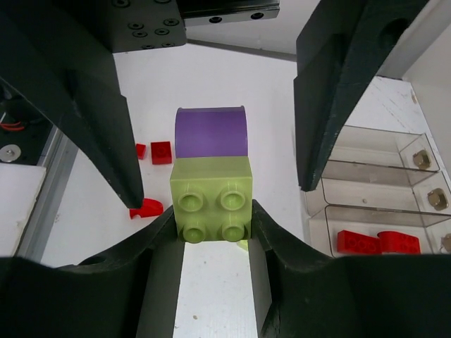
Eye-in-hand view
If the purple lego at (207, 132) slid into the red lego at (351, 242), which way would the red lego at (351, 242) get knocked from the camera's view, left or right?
right

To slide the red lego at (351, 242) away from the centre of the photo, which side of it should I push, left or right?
left

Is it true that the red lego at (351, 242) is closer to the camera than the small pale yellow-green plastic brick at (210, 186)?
no

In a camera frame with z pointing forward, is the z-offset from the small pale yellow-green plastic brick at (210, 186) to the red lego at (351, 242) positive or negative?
positive

